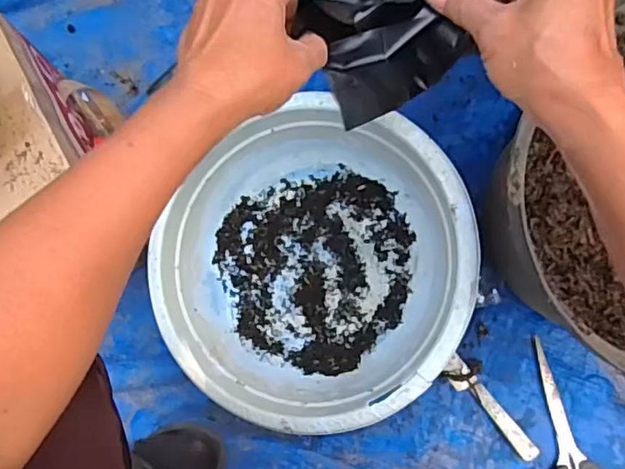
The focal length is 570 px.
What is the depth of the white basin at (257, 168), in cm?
55.8
